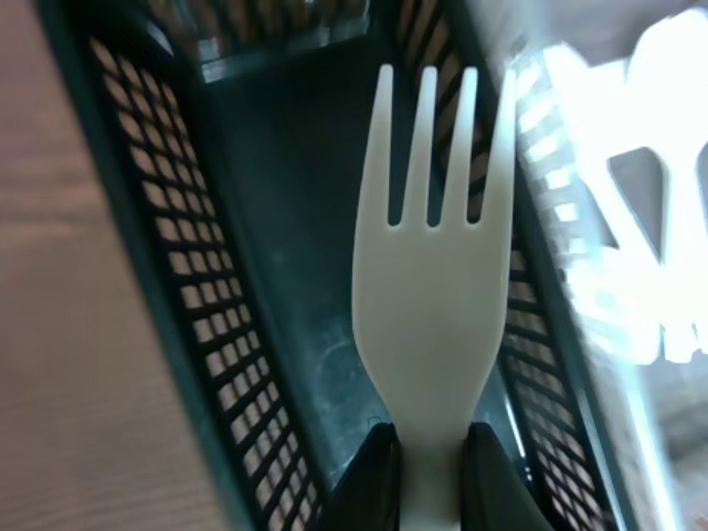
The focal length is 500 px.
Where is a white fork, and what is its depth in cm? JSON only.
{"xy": [431, 269], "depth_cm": 8.5}
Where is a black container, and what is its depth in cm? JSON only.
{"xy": [226, 136], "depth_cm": 22.1}
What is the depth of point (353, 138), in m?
0.230
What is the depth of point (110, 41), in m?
0.162
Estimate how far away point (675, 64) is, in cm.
24.2
